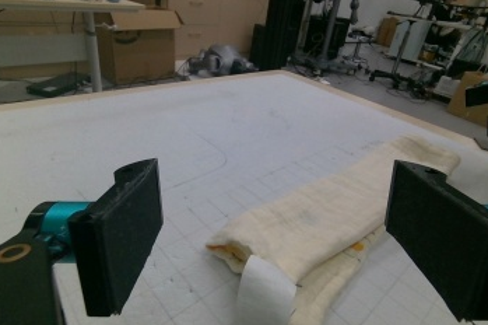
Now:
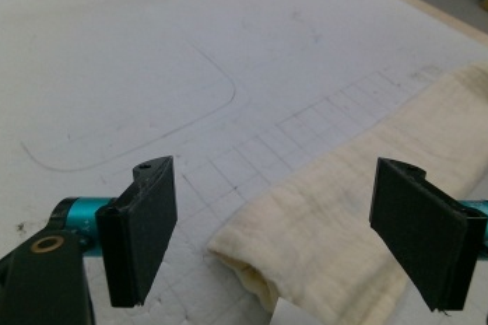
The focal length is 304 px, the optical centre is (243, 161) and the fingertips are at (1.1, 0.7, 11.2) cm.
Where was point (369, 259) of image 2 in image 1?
[321, 247]
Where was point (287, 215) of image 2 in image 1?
[261, 222]
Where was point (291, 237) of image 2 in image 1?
[264, 234]
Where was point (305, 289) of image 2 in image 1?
[273, 262]
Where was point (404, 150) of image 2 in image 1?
[349, 187]
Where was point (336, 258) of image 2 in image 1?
[297, 248]
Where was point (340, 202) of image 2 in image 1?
[300, 217]
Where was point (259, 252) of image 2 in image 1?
[240, 237]
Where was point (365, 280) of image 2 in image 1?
[318, 262]
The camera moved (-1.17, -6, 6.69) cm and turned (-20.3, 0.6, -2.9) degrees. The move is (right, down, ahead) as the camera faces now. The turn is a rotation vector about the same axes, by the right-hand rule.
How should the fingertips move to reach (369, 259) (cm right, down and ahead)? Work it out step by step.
Match in image 1: (321, 247)
Lens distortion: small
Without the rotation = (321, 247) rotated by (20.3, -0.6, 2.9) degrees = (313, 141)
Shift in y = 141 - 259 = -118 px
Pixels from centre = 141 - 161 = -20 px
Depth = (focal length * move down - pixels from centre * move ahead) / shift = (304 * (-6) - (-20) * 6.69) / (-118) = (-1824 - (-133.8)) / (-118) = -1690.2 / (-118) = 14.3 cm
Right of the camera = (x - centre x) * depth / focal length = (369 - 243) * 14.3 / 304 = 5.9 cm
Down from the camera = (y - centre y) * depth / focal length = (259 - 161) * 14.3 / 304 = 4.6 cm
From the fingertips = (right, down, depth) - fingertips = (5.9, 4.6, 14.3) - (1.1, 0.7, 11.2) = (4.8, 3.9, 3.1) cm
Between the fingers? no
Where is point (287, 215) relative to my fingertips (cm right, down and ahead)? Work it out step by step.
Match in image 1: (261, 222)
Lens distortion: small
Without the rotation = (261, 222) rotated by (20.3, -0.6, 2.9) degrees = (257, 114)
Shift in y = 114 - 215 = -101 px
Pixels from centre = 114 - 161 = -47 px
Depth = (focal length * move down - pixels from centre * move ahead) / shift = (304 * (-6) - (-47) * 6.69) / (-101) = (-1824 - (-314.43)) / (-101) = -1509.57 / (-101) = 14.9 cm
Right of the camera = (x - centre x) * depth / focal length = (287 - 243) * 14.9 / 304 = 2.2 cm
Down from the camera = (y - centre y) * depth / focal length = (215 - 161) * 14.9 / 304 = 2.6 cm
From the fingertips = (right, down, depth) - fingertips = (2.2, 2.6, 14.9) - (1.1, 0.7, 11.2) = (1.1, 1.9, 3.7) cm
Between the fingers? no
